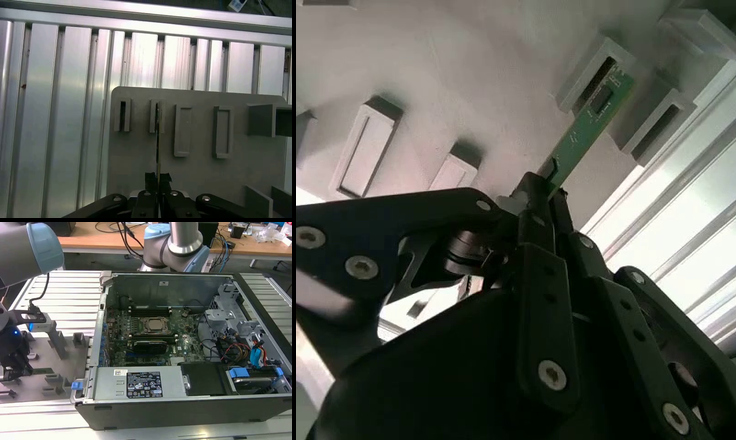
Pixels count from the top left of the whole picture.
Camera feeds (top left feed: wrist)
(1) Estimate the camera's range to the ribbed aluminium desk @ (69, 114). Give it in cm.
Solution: 21 centimeters or so.
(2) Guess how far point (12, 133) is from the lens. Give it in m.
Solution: Estimated at 0.21 meters.
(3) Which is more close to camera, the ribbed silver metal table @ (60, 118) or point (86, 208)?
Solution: The nearer one is point (86, 208).
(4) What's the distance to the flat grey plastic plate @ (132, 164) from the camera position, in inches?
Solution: 8 inches from the camera.
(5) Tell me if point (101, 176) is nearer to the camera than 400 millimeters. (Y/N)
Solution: Y
